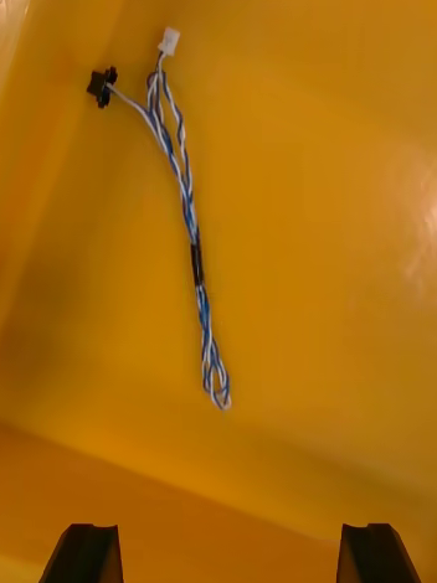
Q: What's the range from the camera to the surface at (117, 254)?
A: Close to 8.4 inches.
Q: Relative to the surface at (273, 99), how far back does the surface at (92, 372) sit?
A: 1.3 inches, approximately.
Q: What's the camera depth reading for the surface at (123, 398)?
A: Estimated at 9.2 inches.
